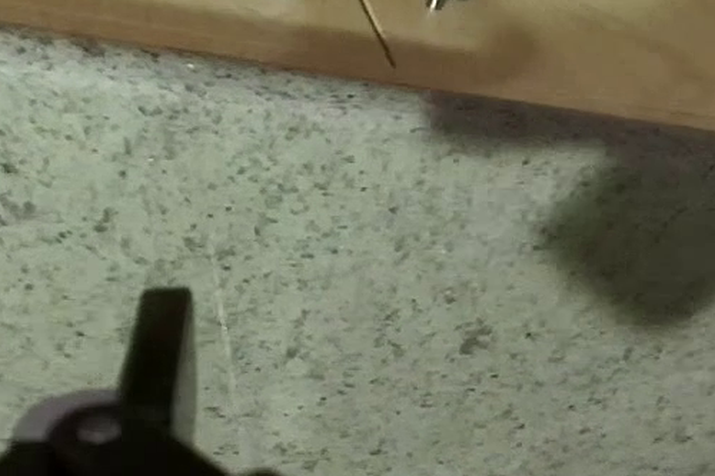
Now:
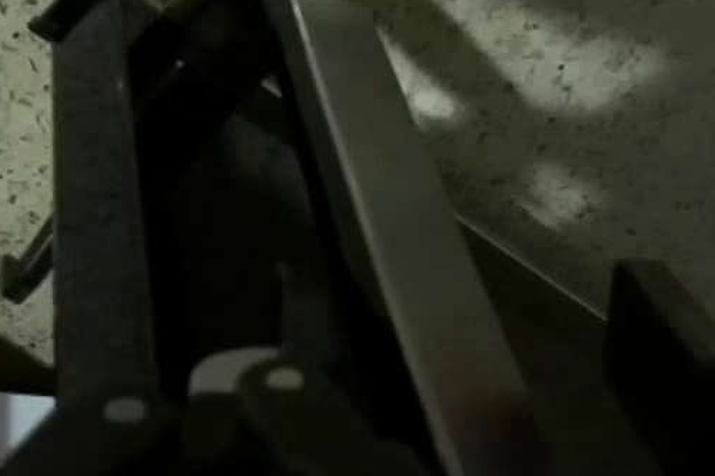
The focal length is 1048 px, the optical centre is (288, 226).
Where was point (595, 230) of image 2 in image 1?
out of view
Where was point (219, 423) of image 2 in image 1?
on the gripper
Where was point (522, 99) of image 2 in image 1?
out of view
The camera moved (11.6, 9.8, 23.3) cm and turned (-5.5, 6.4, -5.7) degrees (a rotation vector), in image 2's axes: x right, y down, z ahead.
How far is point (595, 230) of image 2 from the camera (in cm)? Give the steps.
In image 1: out of view, so can't triangulate
Depth: about 41.4 cm
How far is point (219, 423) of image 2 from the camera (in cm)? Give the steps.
In image 1: it moves with the camera, so can't triangulate
Depth: about 12.3 cm
